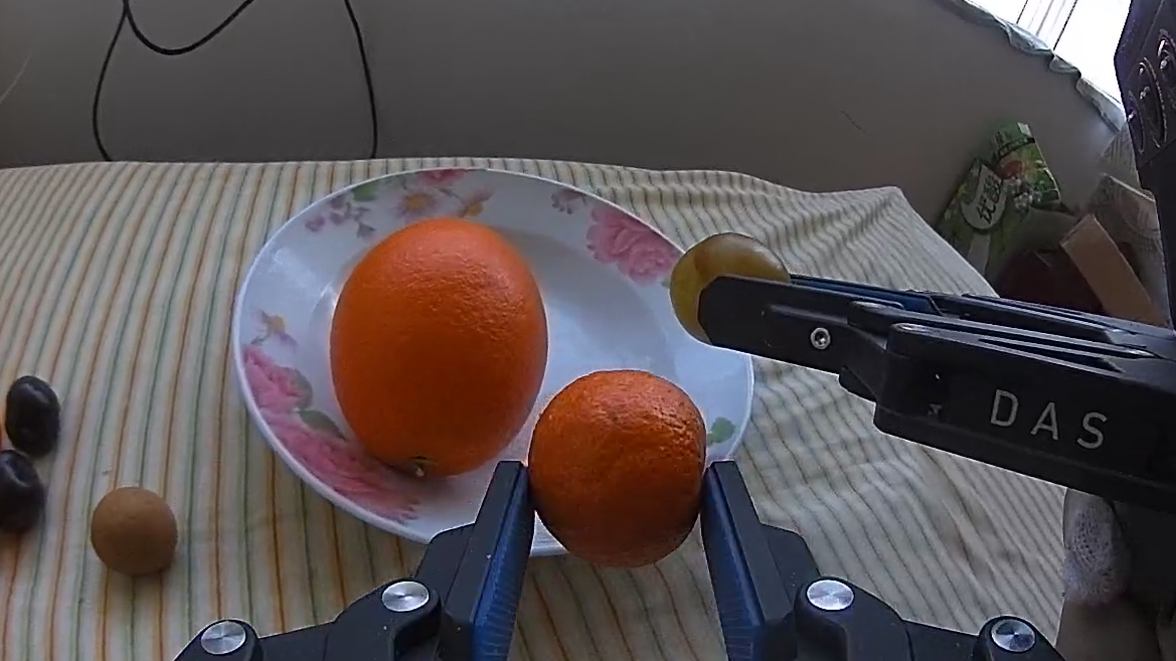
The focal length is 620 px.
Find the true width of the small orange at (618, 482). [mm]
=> I'd put it at 33 mm.
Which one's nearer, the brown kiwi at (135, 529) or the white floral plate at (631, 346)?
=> The closer one is the brown kiwi.
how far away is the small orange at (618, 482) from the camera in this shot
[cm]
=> That's 10.6 cm.
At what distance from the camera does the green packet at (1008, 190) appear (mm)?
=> Depth: 688 mm.
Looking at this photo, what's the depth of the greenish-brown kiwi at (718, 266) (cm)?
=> The camera is 16.3 cm from the greenish-brown kiwi at (718, 266).
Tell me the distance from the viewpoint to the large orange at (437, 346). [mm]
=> The camera is 149 mm from the large orange at (437, 346).
